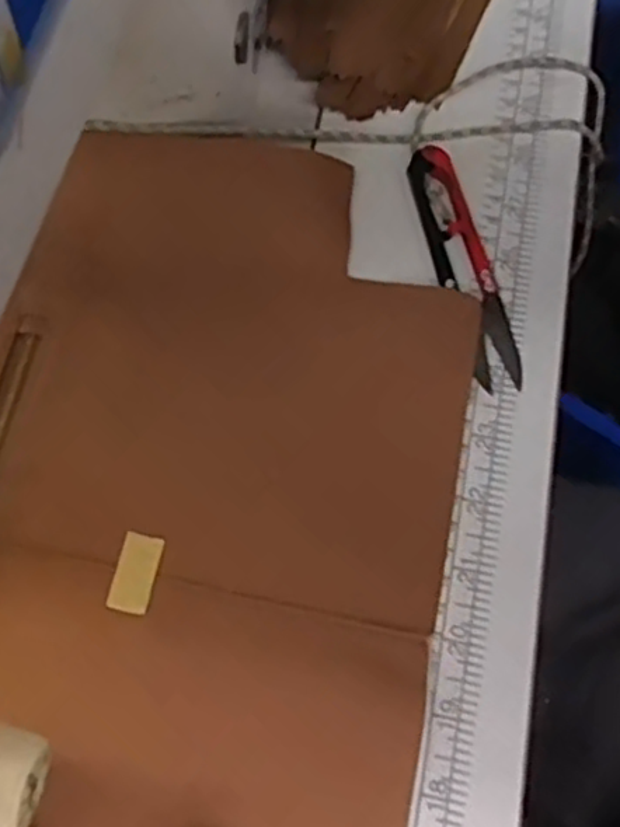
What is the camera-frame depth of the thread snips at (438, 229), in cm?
33.0
